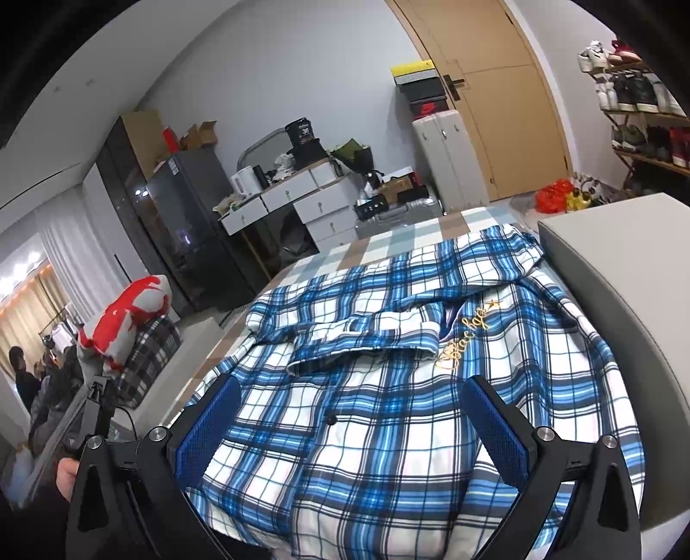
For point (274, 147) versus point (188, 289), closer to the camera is point (274, 147).
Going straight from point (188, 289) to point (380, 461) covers two hundred forty-two centimetres.
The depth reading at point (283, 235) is one hundred ninety-six centimetres.
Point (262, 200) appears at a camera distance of one hundred fifty-four centimetres.
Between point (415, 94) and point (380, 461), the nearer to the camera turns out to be point (380, 461).
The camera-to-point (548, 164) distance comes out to one hundred forty centimetres.
